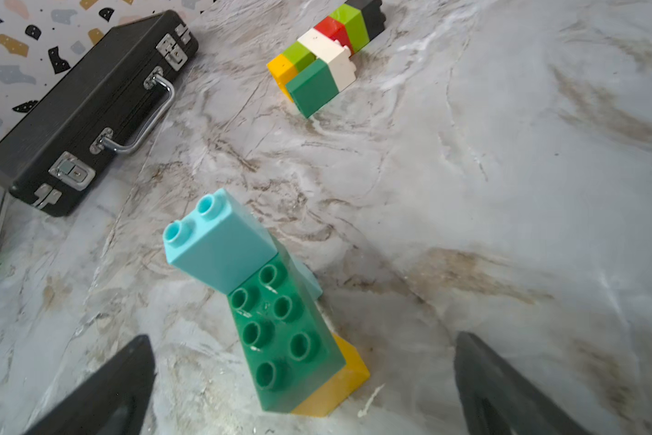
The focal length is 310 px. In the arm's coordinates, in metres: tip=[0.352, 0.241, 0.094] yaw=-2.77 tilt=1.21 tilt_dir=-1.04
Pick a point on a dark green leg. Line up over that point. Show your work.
Dark green leg: pixel (313, 85)
Going straight down, the gripper lands at: (339, 371)
Gap right in the picture ≈ -0.016 m
Gap up in the picture ≈ 0.207 m
Picture right, in the arm's axes = (cos(yaw), sin(yaw)) = (cos(-2.77), sin(-2.77)) = (-0.932, -0.363)
Picture up, in the arm's axes = (-sin(yaw), cos(yaw)) = (0.363, -0.932)
Move = gap right × picture right + gap up × picture up = -0.016 × (-0.932, -0.363) + 0.207 × (0.363, -0.932) = (0.090, -0.187) m
Target = tip + move = (0.352, 0.241) + (0.090, -0.187) = (0.442, 0.054) m
Length of the move = √(0.090² + (-0.187)²) = 0.208 m
Lined up already (within 0.02 m)? 0.208 ≥ 0.02, so no
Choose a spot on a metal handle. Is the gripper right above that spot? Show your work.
Metal handle: pixel (171, 92)
Going straight down, the gripper lands at: (339, 371)
Gap right in the picture ≈ -0.227 m
Gap up in the picture ≈ 0.329 m
Picture right, in the arm's axes = (cos(yaw), sin(yaw)) = (cos(-2.77), sin(-2.77)) = (-0.932, -0.363)
Picture up, in the arm's axes = (-sin(yaw), cos(yaw)) = (0.363, -0.932)
Move = gap right × picture right + gap up × picture up = -0.227 × (-0.932, -0.363) + 0.329 × (0.363, -0.932) = (0.331, -0.224) m
Target = tip + move = (0.352, 0.241) + (0.331, -0.224) = (0.683, 0.017) m
Length of the move = √(0.331² + (-0.224)²) = 0.400 m
Lined up (within 0.02 m)? 0.400 ≥ 0.02, so no
